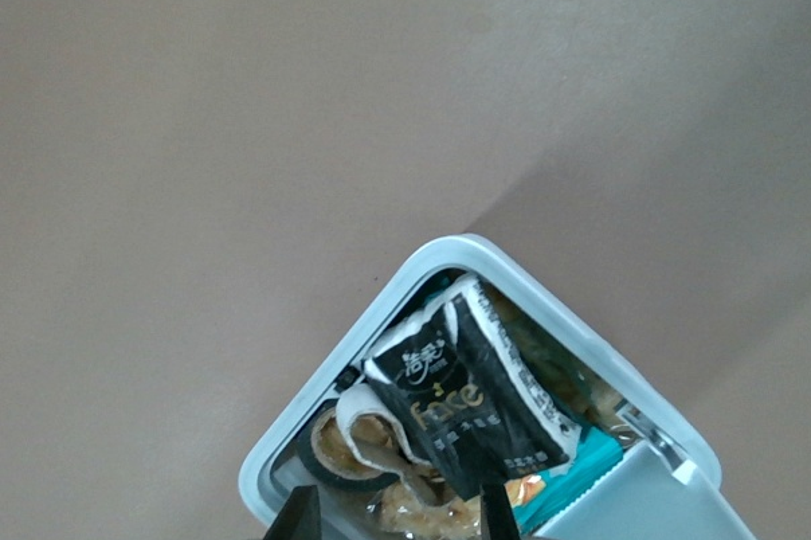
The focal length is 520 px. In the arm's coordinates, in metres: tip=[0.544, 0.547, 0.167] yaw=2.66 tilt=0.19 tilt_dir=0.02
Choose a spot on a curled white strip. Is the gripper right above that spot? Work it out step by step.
Curled white strip: at (369, 419)
Where the gripper would land: (416, 465)
Gap right in the image ≈ -0.019 m
Gap up in the image ≈ 0.014 m
Image right, in the arm's axes = (cos(yaw), sin(yaw)) = (cos(2.66), sin(2.66)) = (-0.886, 0.463)
Image up, in the arm's axes = (-sin(yaw), cos(yaw)) = (-0.463, -0.886)
Move = gap right · image right + gap up · image up = -0.019 · (-0.886, 0.463) + 0.014 · (-0.463, -0.886) = (0.010, -0.021) m
Target = tip + move = (0.544, 0.547) + (0.010, -0.021) = (0.554, 0.526) m
Length of the move = √(0.010² + (-0.021)²) = 0.023 m
Lined up (within 0.02 m)? 0.023 ≥ 0.02, so no
